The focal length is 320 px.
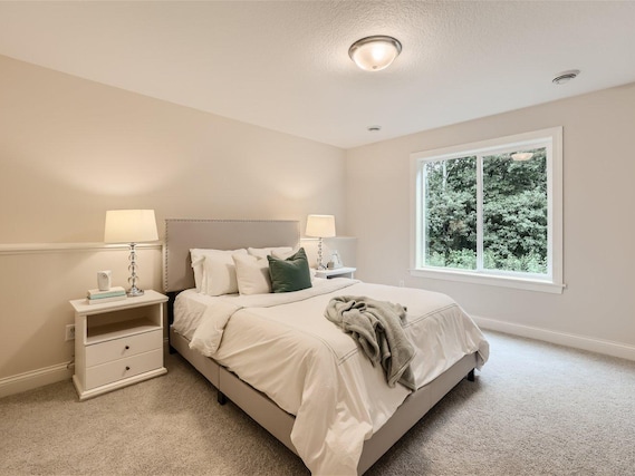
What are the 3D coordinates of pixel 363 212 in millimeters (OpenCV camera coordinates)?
(723, -403, 4950)

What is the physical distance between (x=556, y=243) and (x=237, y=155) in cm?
360

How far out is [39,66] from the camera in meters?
2.48

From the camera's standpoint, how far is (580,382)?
2.47 metres

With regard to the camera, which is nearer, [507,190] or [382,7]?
[382,7]

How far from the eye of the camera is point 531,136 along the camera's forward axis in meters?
3.35

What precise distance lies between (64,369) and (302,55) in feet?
10.2

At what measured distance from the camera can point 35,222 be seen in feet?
8.12

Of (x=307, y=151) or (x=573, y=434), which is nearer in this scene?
(x=573, y=434)

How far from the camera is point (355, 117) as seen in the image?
3.67m

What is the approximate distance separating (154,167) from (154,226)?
769 mm

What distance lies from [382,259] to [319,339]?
3.26 meters

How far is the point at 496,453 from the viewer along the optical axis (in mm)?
1722

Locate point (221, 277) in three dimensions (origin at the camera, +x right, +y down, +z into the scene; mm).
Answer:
(-851, 347, 2815)

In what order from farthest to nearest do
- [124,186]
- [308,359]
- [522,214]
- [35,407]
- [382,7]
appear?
[522,214] → [124,186] → [35,407] → [382,7] → [308,359]

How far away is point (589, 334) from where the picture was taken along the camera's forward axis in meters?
3.07

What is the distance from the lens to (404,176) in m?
4.44

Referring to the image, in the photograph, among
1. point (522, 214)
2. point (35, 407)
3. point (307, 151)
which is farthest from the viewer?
point (307, 151)

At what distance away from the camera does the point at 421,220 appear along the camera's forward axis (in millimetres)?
4396

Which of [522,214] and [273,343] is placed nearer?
[273,343]

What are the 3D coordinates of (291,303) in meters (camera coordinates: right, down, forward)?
(-0.19, 0.50, 2.40)

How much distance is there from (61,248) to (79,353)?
0.85 meters

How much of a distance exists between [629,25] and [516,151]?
168 centimetres
